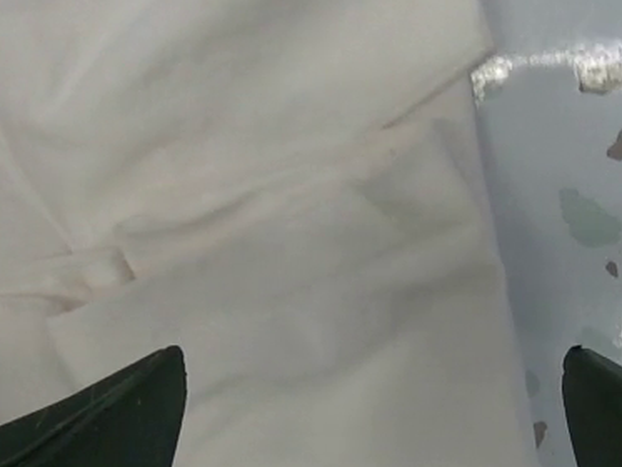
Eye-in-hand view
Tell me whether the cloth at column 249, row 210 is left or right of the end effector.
Left.
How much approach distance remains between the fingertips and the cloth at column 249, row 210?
Roughly 3.0 inches ahead of the tips.
